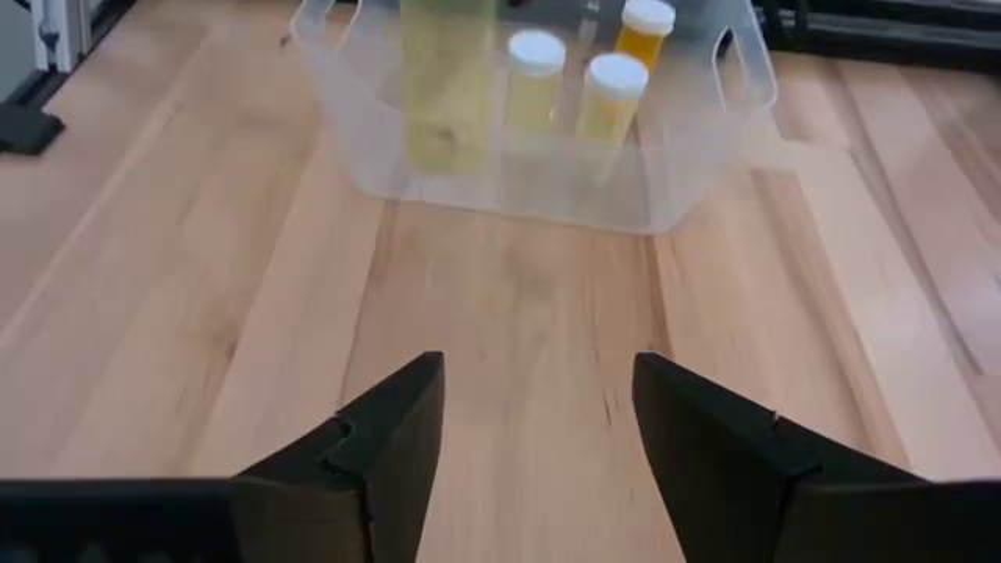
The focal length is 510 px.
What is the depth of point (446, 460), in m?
0.189
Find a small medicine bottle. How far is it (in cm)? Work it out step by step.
Location: (617, 75)
Edge pixels: (584, 91), (639, 104)
Size in the image = sqrt((639 - 584)^2 + (104 - 91)^2) = 57 px
True size ≈ 2.5 cm
Depth = focal length * true size / size in the image = 510 * 2.5 / 57 = 22.4 cm
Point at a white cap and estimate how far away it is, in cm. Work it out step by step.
Location: (537, 52)
Edge pixels: (509, 53), (565, 53)
Size in the image = 565 - 509 = 56 px
True size ≈ 2.6 cm
Depth = focal length * true size / size in the image = 510 * 2.6 / 56 = 23.7 cm
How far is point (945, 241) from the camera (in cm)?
27.6
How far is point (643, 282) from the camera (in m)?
0.243
